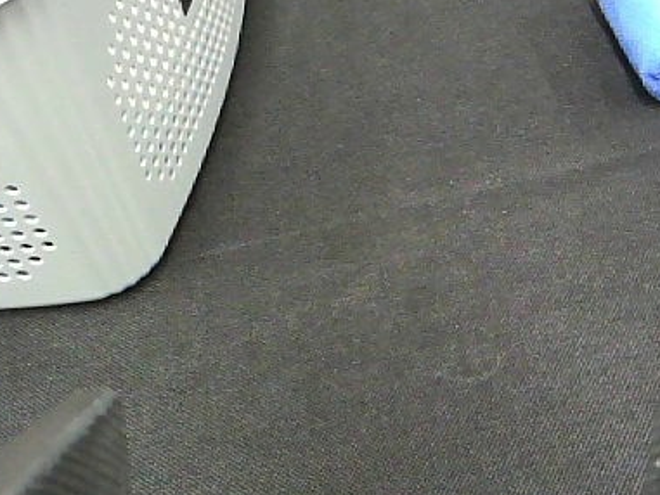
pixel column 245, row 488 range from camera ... 0.380 meters
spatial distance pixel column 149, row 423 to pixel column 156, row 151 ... 0.134 meters
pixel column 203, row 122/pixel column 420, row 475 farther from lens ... pixel column 203, row 122
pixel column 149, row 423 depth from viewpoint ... 0.407 meters
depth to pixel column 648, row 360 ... 0.394 meters
